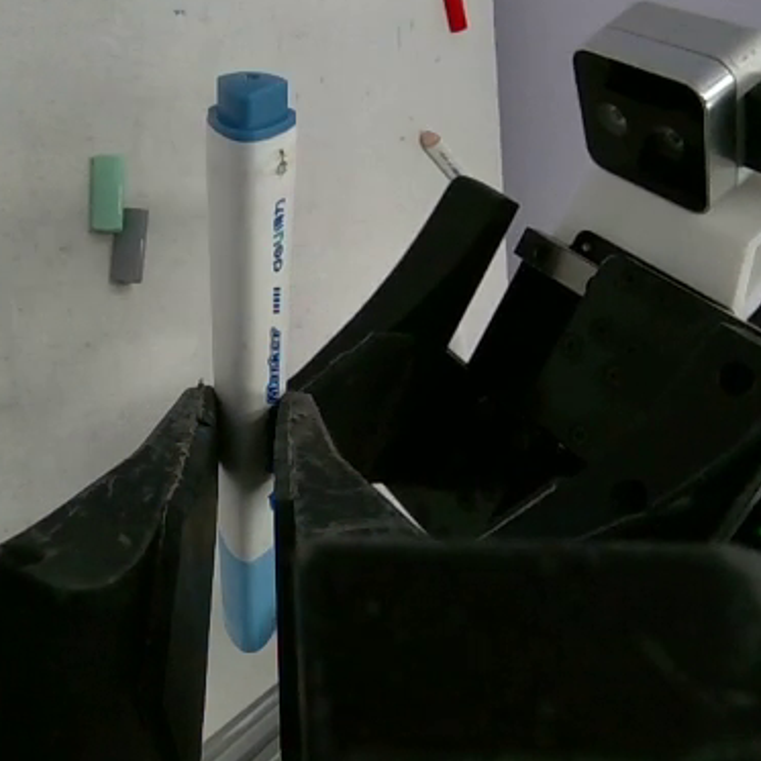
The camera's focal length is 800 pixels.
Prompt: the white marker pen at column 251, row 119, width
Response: 12 mm.

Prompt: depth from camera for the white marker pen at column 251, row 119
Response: 110 mm.

